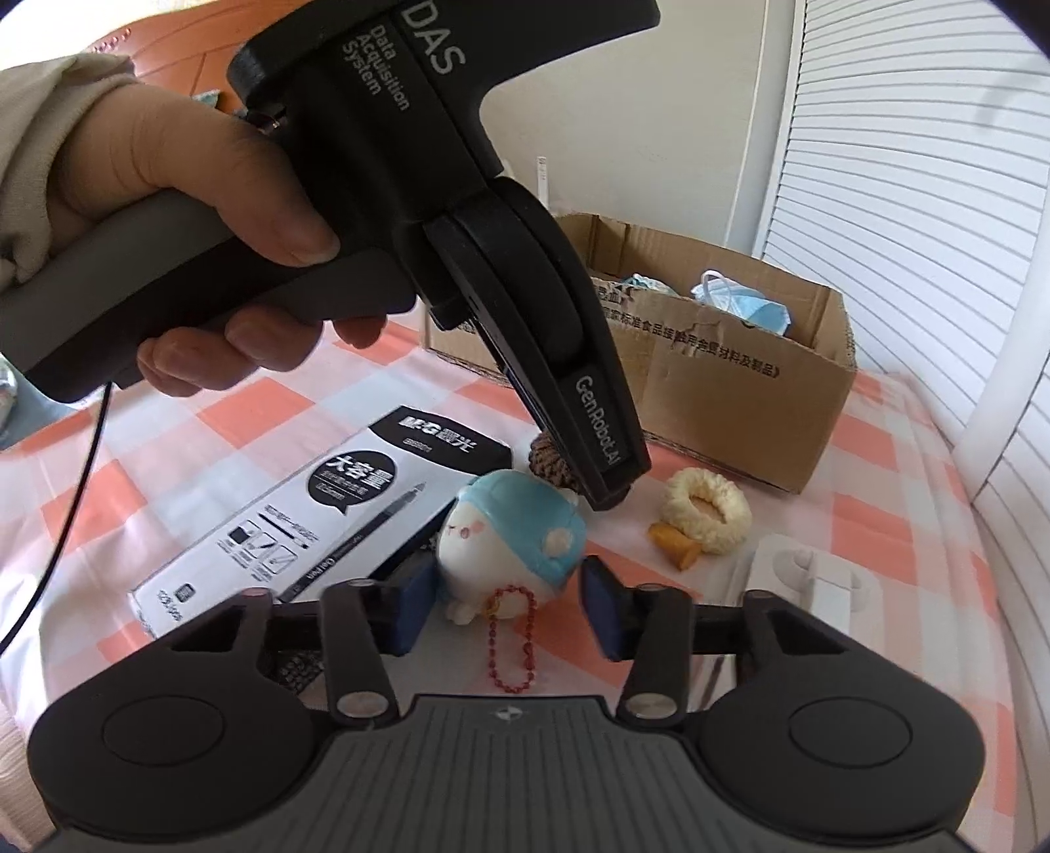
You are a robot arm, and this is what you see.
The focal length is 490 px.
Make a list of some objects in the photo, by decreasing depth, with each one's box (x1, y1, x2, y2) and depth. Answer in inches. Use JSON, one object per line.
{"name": "brown cardboard box", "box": [425, 214, 856, 493], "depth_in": 8.8}
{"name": "brown pine cone", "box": [529, 432, 582, 493], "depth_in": 8.0}
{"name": "cream ring-shaped snack", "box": [662, 468, 753, 554], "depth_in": 7.6}
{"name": "white pen box", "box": [129, 407, 512, 637], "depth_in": 6.9}
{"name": "white plastic device", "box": [691, 534, 884, 709], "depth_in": 5.7}
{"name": "blue and white figurine", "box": [436, 470, 586, 625], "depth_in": 5.0}

